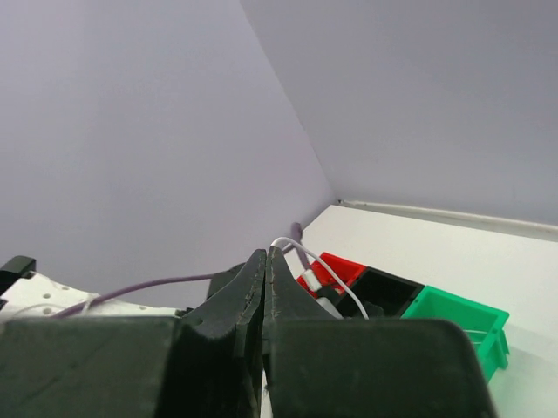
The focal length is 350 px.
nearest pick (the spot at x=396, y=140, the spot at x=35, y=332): spot at x=35, y=332
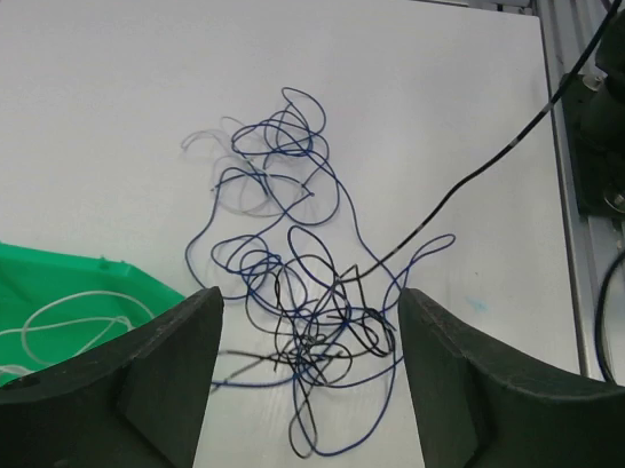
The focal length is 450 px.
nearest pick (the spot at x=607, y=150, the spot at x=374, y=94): spot at x=607, y=150
